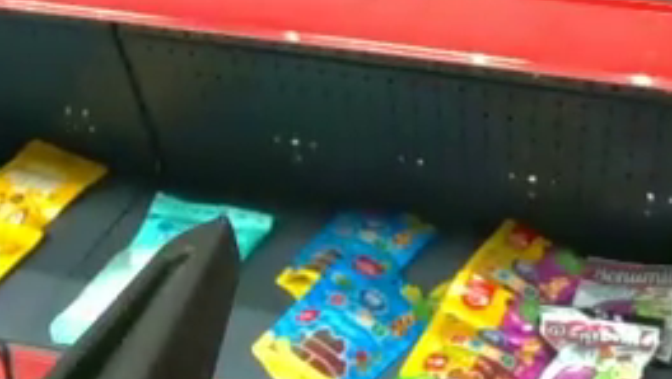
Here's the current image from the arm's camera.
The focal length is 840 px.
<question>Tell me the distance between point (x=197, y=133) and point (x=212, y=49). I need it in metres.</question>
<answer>0.110 m</answer>
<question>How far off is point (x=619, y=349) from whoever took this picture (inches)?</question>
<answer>26.2 in</answer>
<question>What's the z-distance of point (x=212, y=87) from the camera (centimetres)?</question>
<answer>90.9 cm</answer>
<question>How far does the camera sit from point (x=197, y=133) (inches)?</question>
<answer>37.6 in</answer>
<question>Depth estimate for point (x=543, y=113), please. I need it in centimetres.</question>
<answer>77.4 cm</answer>
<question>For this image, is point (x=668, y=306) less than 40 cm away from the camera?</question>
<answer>no</answer>
